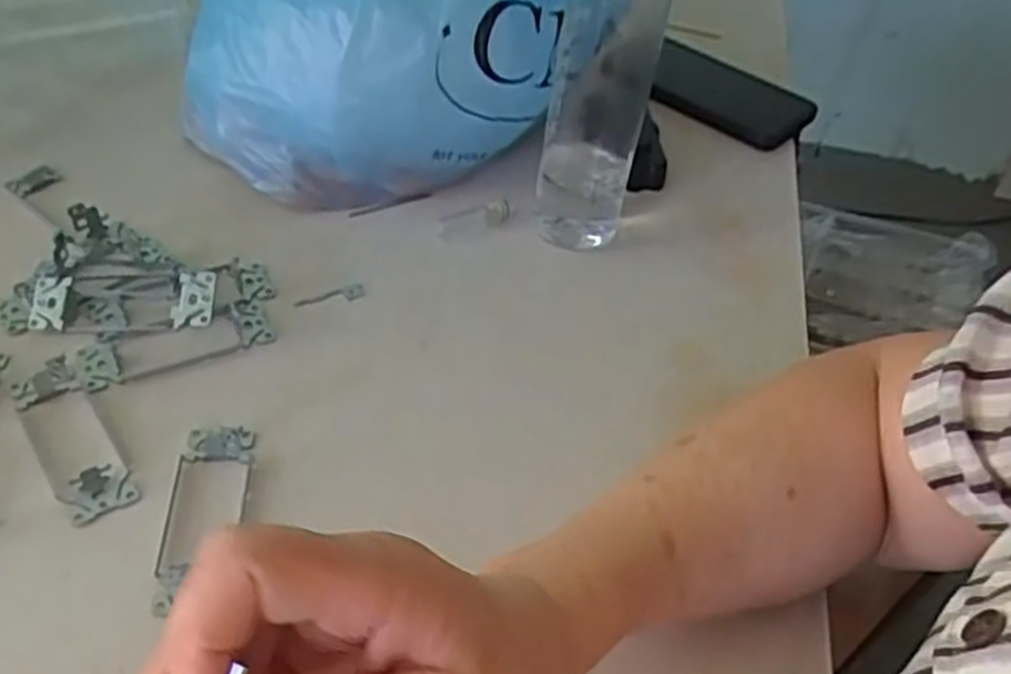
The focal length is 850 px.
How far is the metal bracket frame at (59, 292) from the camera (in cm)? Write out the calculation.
Opposite edges: (30, 301), (214, 300)
Actual span: about 10.5 cm
Span in pixels = sqrt((214 - 30)^2 + (301 - 300)^2) = 184 px
Depth = focal length * actual span / span in pixels = 850 * 10.5 / 184 = 48.5 cm
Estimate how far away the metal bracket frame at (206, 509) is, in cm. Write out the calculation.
Opposite edges: (205, 427), (163, 617)
Actual span: about 9.4 cm
Span in pixels = sqrt((205 - 163)^2 + (617 - 427)^2) = 195 px
Depth = focal length * actual span / span in pixels = 850 * 9.4 / 195 = 41.0 cm
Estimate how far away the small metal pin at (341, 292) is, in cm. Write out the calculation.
Opposite edges: (295, 307), (365, 288)
Actual span: about 4.4 cm
Span in pixels = sqrt((365 - 295)^2 + (307 - 288)^2) = 73 px
Depth = focal length * actual span / span in pixels = 850 * 4.4 / 73 = 51.2 cm
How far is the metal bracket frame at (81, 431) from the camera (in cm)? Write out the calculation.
Opposite edges: (33, 373), (108, 513)
Actual span: about 8.0 cm
Span in pixels = sqrt((108 - 33)^2 + (513 - 373)^2) = 159 px
Depth = focal length * actual span / span in pixels = 850 * 8.0 / 159 = 42.8 cm
